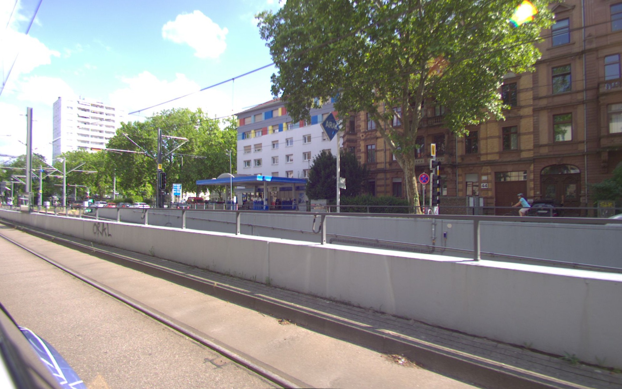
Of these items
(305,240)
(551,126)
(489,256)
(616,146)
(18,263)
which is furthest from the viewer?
(551,126)

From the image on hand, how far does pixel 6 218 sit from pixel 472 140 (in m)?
42.1

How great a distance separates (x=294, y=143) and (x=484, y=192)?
33648mm

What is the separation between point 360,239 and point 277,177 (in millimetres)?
46317

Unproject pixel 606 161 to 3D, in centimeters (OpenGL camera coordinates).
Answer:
(2068, 216, -2226)

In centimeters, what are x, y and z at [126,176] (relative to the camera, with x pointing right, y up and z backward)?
(-3552, 328, -6386)

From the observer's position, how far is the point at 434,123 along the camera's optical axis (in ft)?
97.5

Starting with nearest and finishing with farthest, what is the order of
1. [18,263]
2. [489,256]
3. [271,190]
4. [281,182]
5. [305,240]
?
[18,263]
[489,256]
[305,240]
[281,182]
[271,190]

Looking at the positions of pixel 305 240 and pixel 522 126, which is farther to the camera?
pixel 522 126

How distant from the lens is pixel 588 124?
77.1ft

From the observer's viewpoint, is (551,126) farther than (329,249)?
Yes

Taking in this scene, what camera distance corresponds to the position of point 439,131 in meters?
29.4

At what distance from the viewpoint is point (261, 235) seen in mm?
17210

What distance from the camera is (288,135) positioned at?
185 ft

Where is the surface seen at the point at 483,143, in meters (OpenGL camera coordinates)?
(15.48, 4.26, -28.15)

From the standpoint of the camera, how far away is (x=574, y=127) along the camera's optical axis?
2417 centimetres

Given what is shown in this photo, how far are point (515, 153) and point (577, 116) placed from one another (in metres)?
4.57

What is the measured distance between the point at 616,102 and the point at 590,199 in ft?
22.2

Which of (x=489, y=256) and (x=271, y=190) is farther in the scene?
(x=271, y=190)

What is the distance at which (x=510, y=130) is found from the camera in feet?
88.9

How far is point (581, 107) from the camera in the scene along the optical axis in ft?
78.6

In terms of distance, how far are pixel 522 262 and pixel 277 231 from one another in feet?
34.3

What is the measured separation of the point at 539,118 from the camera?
83.9 feet
